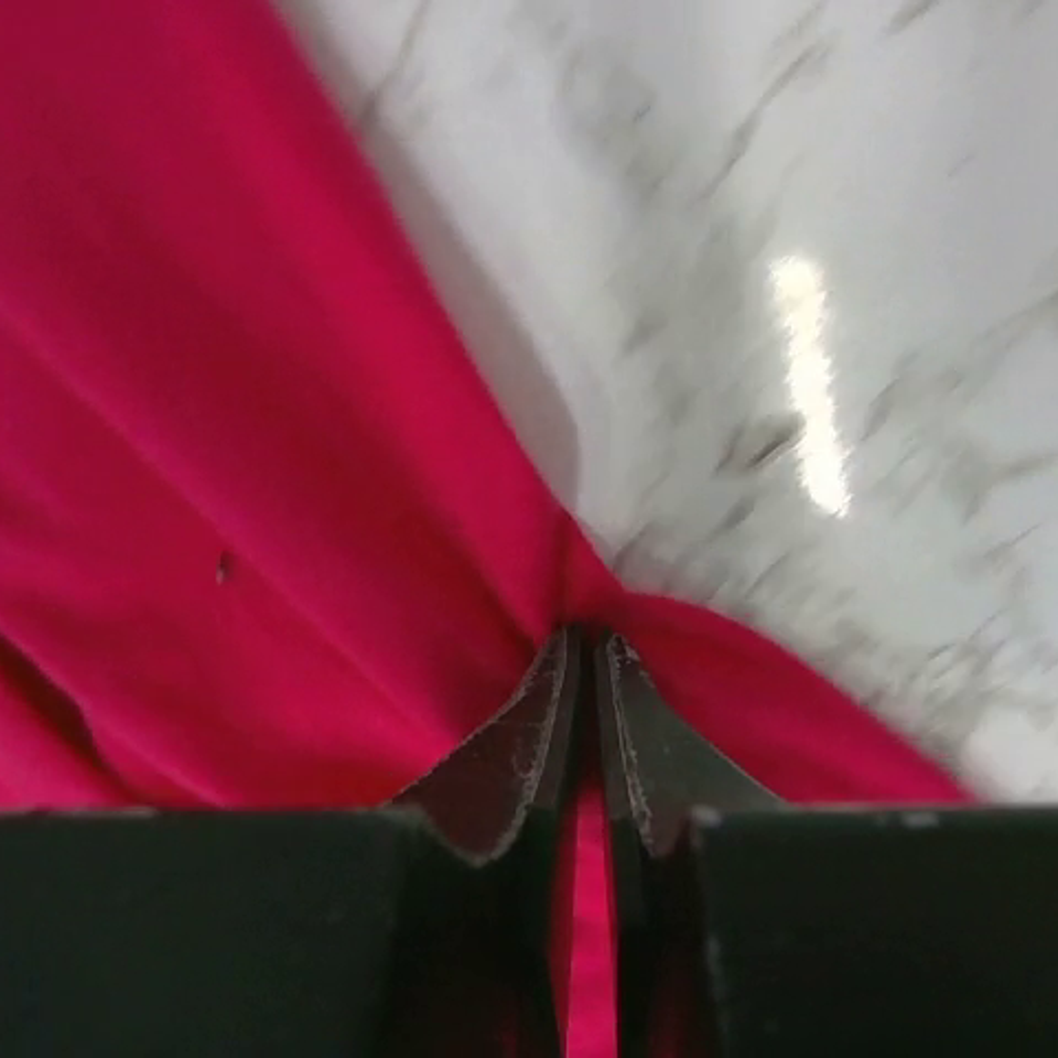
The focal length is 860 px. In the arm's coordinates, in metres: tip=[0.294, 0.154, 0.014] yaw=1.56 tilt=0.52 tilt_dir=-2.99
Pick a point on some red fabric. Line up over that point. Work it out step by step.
Red fabric: at (234, 541)
Spot straight below the gripper: (590, 640)
Offset right in the picture ≈ -0.062 m
Offset up in the picture ≈ 0.018 m
Picture right, in the arm's axes = (cos(yaw), sin(yaw)) = (cos(1.56), sin(1.56)) = (0.011, 1.000)
Picture up, in the arm's axes = (-sin(yaw), cos(yaw)) = (-1.000, 0.011)
Move = offset right * picture right + offset up * picture up = -0.062 * (0.011, 1.000) + 0.018 * (-1.000, 0.011) = (-0.019, -0.062) m
New position = tip + move = (0.294, 0.154) + (-0.019, -0.062) = (0.275, 0.092) m
Length of the move = sqrt((-0.019)^2 + (-0.062)^2) = 0.065 m
Lined up to begin with (within 0.02 m)? 0.065 >= 0.02, so no
